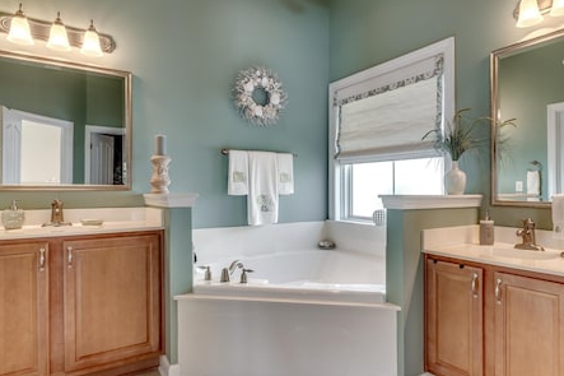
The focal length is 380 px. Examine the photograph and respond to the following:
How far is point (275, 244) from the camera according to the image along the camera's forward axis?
3.50 meters

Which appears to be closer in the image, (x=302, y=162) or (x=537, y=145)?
(x=537, y=145)

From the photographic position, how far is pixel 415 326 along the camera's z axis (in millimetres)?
2056

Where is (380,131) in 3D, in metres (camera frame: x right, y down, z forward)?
(0.87, -0.49, 3.20)

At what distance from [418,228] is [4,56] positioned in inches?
109

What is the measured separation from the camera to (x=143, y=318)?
2492 millimetres

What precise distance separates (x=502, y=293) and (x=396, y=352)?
68cm

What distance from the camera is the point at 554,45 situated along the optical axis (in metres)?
1.95

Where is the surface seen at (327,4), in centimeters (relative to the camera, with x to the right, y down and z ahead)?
(49, -187, 381)

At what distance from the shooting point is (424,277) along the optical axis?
208 centimetres

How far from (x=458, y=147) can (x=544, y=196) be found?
583 mm

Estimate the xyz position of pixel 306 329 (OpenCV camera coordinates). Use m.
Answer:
(0.15, 0.81, 2.17)

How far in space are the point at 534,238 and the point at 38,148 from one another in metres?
3.14

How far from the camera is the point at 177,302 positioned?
2.39 meters

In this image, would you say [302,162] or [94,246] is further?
[302,162]

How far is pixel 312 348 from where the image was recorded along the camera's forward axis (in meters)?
2.17

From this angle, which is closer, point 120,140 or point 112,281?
point 112,281

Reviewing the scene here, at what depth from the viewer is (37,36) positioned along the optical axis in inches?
107

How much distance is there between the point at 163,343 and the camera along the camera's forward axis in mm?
2538

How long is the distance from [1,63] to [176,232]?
1559 millimetres

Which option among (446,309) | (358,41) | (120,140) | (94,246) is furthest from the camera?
(358,41)

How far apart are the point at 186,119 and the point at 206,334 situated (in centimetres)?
168

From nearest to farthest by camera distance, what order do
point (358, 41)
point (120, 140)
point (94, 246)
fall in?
point (94, 246) < point (120, 140) < point (358, 41)
